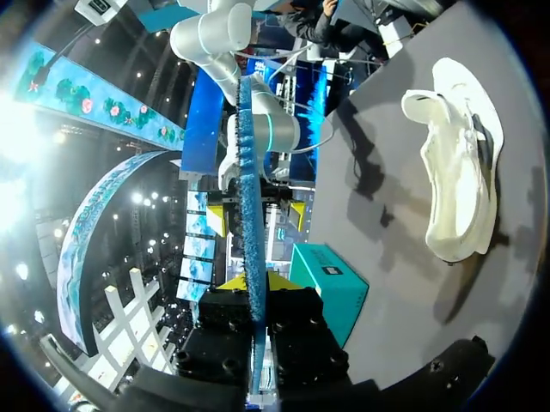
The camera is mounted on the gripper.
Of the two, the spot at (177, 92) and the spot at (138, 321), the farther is the spot at (177, 92).
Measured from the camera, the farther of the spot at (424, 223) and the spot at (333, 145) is the spot at (333, 145).
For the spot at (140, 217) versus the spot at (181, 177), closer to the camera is the spot at (140, 217).
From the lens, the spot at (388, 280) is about 0.32 m away.
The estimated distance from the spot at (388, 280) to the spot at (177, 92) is 7.12 m.
